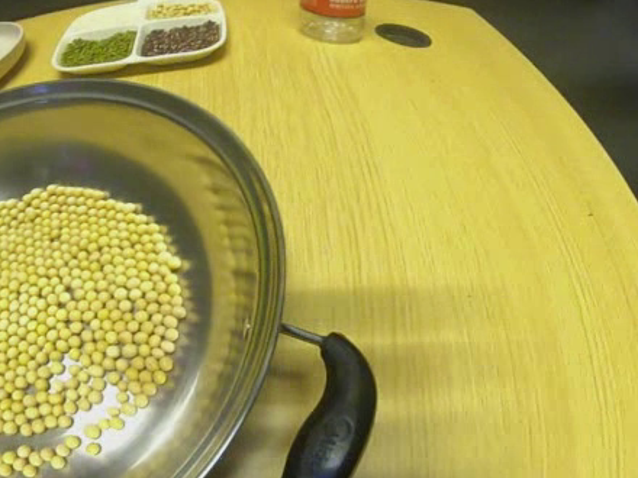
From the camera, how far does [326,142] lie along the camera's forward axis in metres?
0.32

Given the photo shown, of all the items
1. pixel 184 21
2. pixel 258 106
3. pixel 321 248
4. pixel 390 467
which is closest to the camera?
pixel 390 467

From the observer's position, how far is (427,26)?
0.47m

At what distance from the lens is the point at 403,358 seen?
8.83 inches

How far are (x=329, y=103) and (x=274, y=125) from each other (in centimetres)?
5.3

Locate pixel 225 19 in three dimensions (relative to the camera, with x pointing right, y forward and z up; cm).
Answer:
(-7.0, 40.7, 24.9)

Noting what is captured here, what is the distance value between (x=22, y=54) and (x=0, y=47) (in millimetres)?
38

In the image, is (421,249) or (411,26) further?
(411,26)

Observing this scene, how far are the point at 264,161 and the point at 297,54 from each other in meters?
0.17

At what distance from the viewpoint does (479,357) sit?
9.06 inches

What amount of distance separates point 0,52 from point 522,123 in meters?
0.52

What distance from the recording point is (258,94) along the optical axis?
1.148ft

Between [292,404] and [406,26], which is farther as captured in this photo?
[406,26]

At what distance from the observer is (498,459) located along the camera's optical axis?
195 mm

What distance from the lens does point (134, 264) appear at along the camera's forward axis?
208mm

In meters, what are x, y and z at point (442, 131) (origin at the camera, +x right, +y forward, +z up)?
(0.098, 0.343, 0.096)

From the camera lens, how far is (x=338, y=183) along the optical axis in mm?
294

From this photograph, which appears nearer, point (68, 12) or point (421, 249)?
point (421, 249)

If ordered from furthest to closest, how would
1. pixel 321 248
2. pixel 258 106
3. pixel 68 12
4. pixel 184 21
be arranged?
1. pixel 68 12
2. pixel 184 21
3. pixel 258 106
4. pixel 321 248

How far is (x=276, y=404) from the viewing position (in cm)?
19.8

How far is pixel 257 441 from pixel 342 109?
10.61 inches

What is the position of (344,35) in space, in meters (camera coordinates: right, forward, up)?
(0.039, 0.407, 0.220)

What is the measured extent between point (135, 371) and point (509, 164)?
30.2 centimetres
